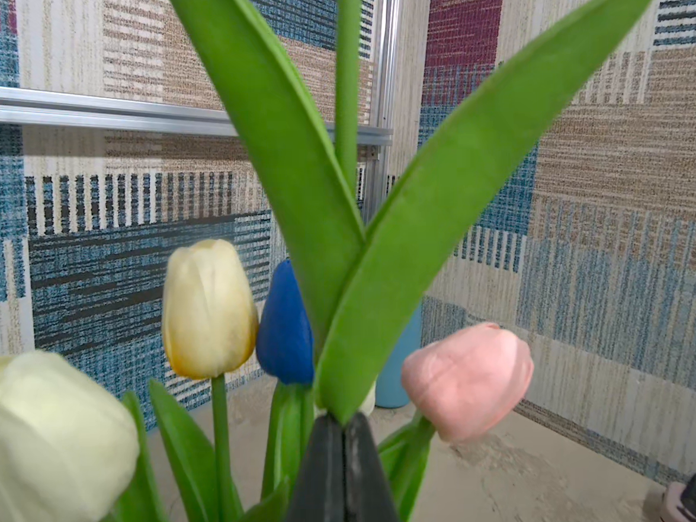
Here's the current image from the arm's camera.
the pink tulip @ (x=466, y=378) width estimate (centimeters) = 4
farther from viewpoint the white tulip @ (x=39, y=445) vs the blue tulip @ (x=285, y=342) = blue tulip
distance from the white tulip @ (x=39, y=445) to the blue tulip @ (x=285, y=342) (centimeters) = 7
